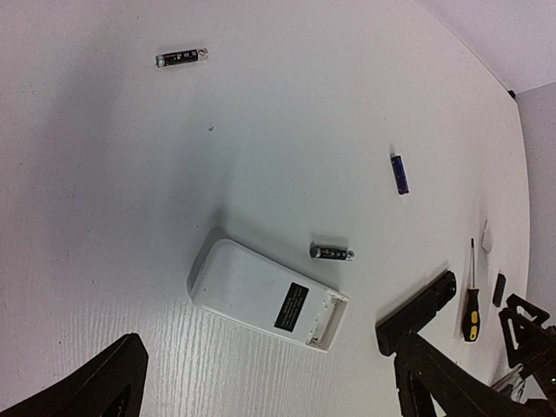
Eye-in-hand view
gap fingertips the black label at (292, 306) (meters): 0.130
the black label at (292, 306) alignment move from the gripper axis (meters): 0.017 right, 0.078 down
